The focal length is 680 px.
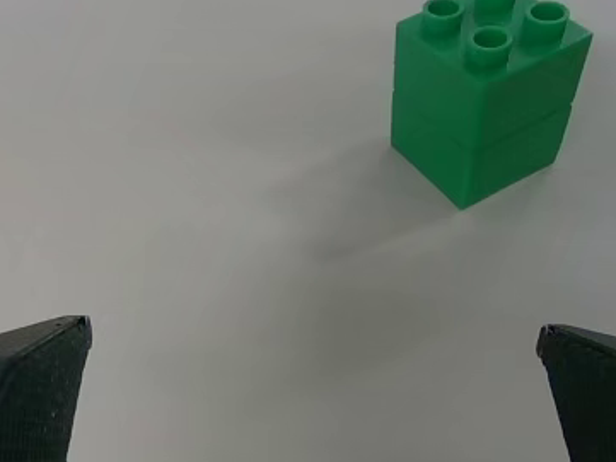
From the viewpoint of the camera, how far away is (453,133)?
17.1 cm

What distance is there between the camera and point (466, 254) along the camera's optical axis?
0.551 ft

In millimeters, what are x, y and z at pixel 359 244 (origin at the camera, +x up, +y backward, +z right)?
(-4, -173, 13)

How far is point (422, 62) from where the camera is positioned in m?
0.172

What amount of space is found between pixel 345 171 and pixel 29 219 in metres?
0.090

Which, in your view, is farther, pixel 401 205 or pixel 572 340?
pixel 401 205

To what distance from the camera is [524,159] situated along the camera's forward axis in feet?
0.583

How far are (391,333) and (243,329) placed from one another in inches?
1.34

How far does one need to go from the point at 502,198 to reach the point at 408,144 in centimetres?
3.0

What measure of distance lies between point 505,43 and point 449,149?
2.9 centimetres

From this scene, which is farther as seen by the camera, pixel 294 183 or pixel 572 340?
pixel 294 183

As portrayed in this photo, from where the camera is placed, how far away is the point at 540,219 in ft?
0.571

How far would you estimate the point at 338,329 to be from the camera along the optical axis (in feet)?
0.506

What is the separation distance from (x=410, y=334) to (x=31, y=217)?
112 mm

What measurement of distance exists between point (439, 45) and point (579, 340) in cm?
9.6

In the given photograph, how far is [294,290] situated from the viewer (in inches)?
6.42

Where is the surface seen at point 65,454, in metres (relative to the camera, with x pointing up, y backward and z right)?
(-0.031, -0.088, -0.033)

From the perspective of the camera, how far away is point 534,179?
183mm

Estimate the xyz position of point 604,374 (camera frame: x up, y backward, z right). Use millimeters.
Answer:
(-18, -84, 37)

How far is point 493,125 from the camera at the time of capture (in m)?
0.165

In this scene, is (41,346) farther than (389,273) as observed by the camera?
No
